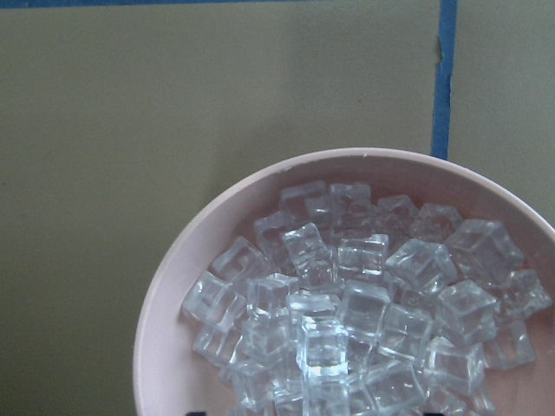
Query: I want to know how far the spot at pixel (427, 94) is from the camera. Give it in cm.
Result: 25.2 cm.
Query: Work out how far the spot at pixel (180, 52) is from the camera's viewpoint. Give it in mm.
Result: 273 mm.
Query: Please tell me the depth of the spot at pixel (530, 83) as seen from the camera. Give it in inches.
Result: 9.6 in.
